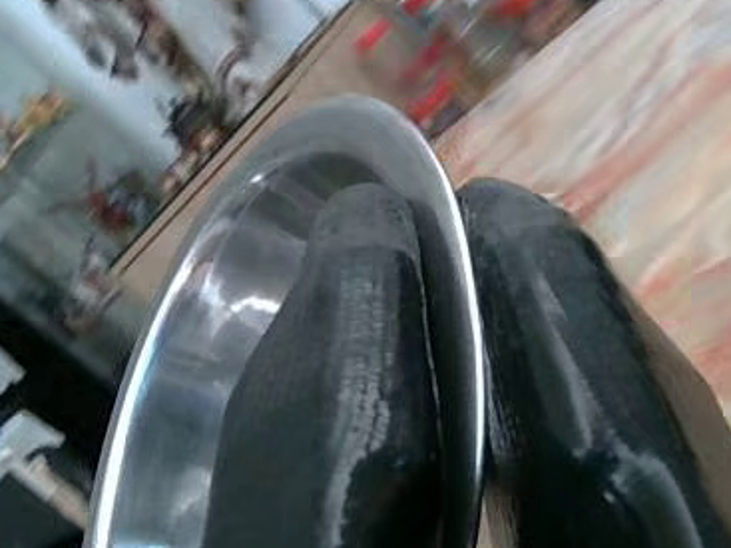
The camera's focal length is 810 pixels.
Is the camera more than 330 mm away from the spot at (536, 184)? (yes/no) yes
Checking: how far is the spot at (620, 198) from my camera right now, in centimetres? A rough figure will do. about 46 cm
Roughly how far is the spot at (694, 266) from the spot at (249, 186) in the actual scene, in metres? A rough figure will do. about 0.26 m
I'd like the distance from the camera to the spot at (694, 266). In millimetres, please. about 356 mm
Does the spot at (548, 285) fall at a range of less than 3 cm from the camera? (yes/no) no
